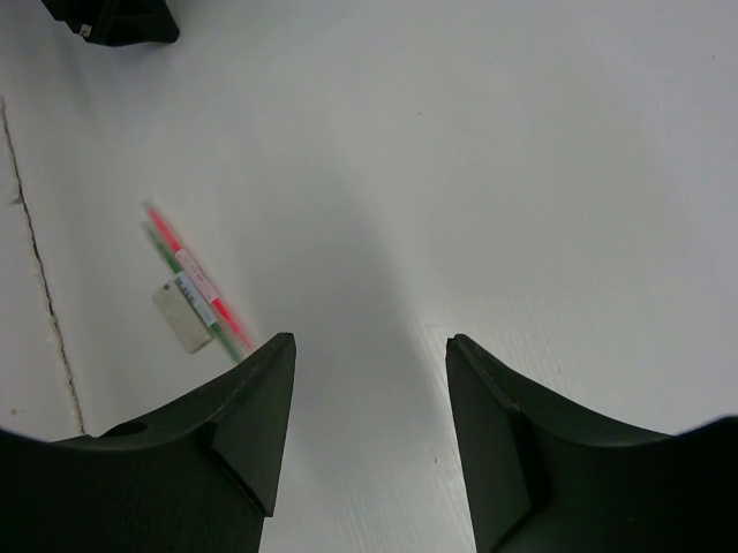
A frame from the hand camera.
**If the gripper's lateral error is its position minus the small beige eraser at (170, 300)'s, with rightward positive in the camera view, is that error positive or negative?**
Positive

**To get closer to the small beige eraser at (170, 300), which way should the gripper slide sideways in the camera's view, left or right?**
Left

